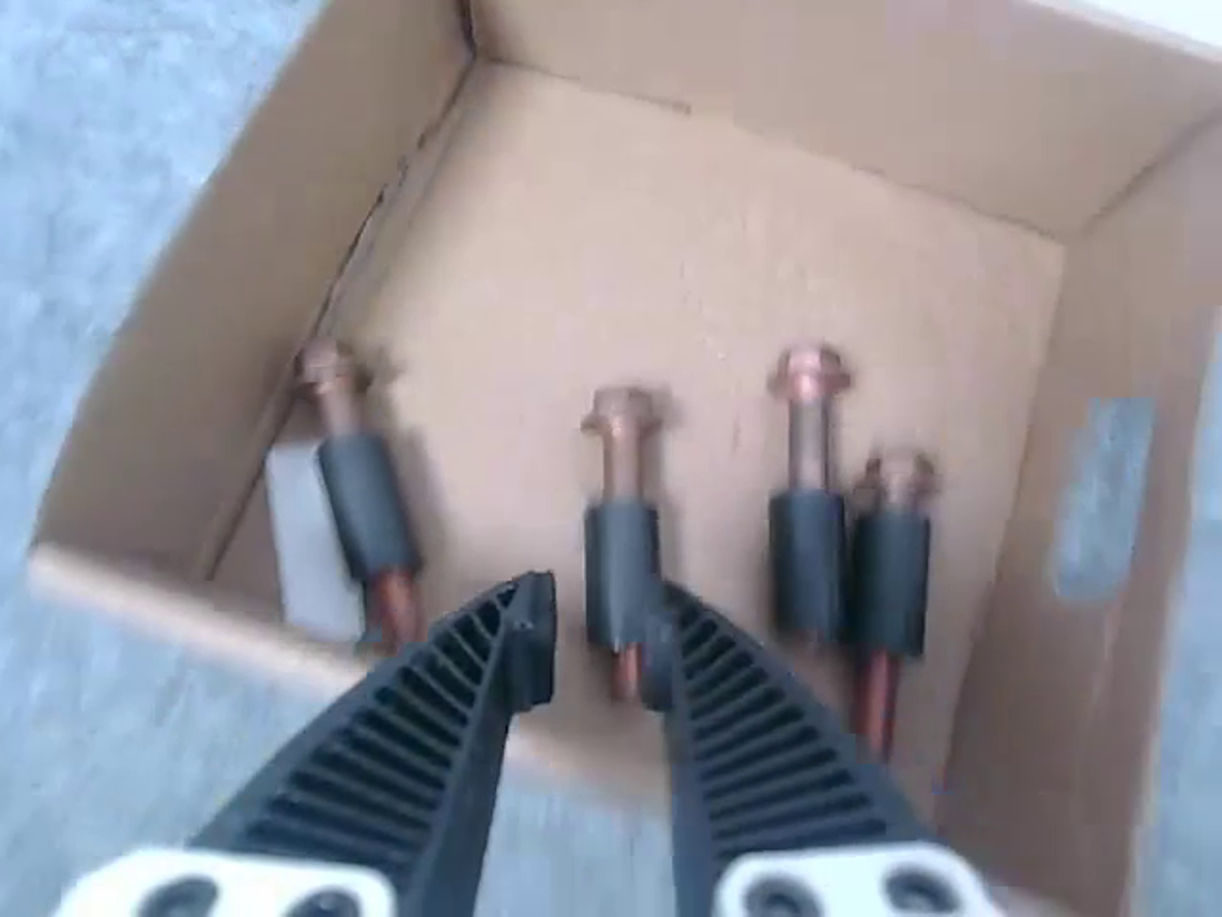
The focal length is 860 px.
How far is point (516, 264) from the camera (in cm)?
23.3
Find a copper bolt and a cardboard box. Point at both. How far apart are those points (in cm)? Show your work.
Copper bolt: at (808, 377), depth ≈ 21.3 cm
Cardboard box: at (541, 201), depth ≈ 23.8 cm
Difference in the image plane ≈ 8.6 cm
Depth difference = 23.8 - 21.3 = 2.5 cm
Distance = √(difference in the image plane² + depth difference²) = √(8.6² + 2.5²) = 9.0 cm
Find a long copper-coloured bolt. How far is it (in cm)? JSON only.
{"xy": [621, 419], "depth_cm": 21.0}
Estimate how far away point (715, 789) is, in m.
0.088
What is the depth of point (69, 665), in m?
0.199
